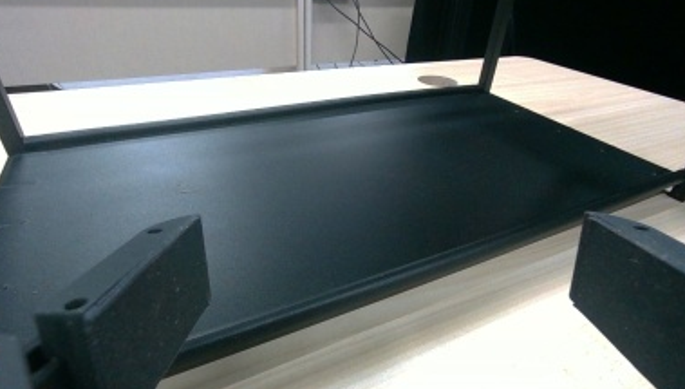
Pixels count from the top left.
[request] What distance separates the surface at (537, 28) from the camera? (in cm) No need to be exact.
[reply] Approximately 114 cm.
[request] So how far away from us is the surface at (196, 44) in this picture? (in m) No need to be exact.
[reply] The depth is 1.48 m.
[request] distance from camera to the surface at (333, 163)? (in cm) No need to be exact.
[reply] About 26 cm.
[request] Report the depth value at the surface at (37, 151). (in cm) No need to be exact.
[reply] Depth: 25 cm.
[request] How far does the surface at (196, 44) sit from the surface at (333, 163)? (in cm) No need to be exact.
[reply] Roughly 144 cm.
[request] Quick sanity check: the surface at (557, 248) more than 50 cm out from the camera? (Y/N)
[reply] N
